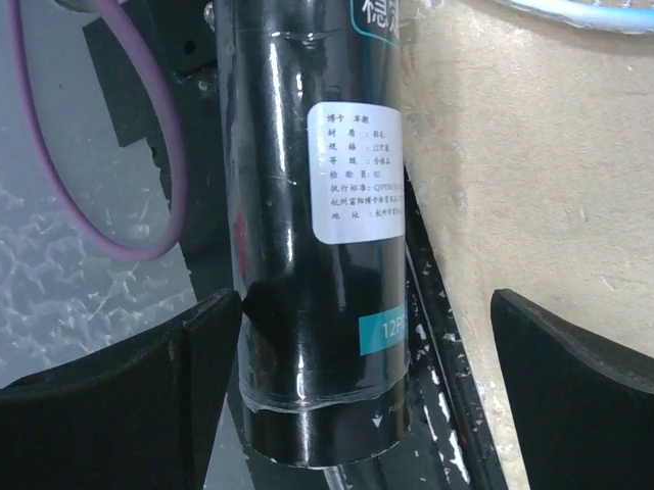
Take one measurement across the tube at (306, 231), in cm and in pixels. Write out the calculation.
True size ≈ 5.5 cm
Endpoints: (232, 235), (402, 228)
Size in the image = √((402 − 232)² + (235 − 228)²) = 170 px
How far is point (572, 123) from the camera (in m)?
0.174
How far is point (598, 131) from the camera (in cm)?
17.2
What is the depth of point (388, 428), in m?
0.145
